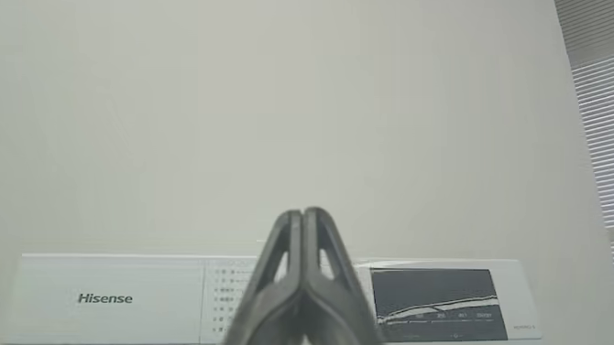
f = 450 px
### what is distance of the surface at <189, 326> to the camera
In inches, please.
Roughly 18.7 in from the viewpoint.

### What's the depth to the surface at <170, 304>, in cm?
Roughly 48.1 cm.

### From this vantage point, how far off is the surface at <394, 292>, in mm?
Looks like 527 mm.

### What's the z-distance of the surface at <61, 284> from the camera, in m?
It's 0.471 m away.

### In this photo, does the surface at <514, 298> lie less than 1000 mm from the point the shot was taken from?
Yep.

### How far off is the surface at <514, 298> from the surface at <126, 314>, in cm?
My estimate is 45.6 cm.

